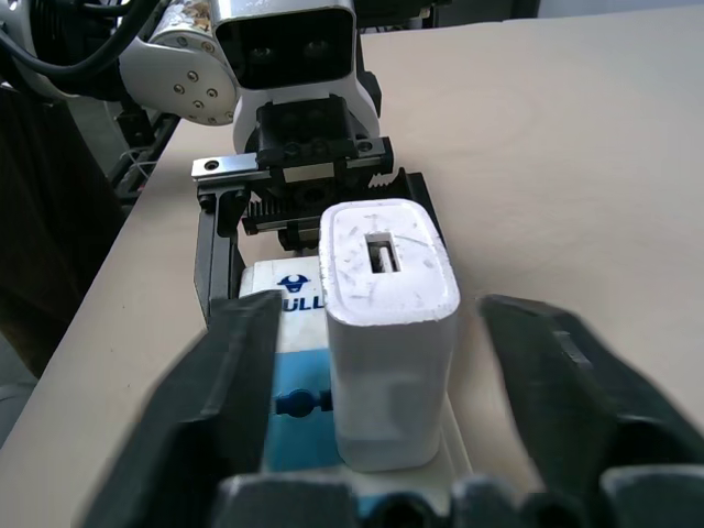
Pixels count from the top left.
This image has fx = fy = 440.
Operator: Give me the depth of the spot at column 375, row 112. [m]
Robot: Around 0.198 meters.
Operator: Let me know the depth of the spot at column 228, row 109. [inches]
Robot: Roughly 9.1 inches from the viewpoint.
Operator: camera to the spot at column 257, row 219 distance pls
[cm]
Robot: Roughly 17.3 centimeters.
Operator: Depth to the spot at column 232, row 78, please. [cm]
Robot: Roughly 21.7 centimeters from the viewpoint.
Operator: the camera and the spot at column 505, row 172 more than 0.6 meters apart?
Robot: No.
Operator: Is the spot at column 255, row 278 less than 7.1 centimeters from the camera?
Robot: No.
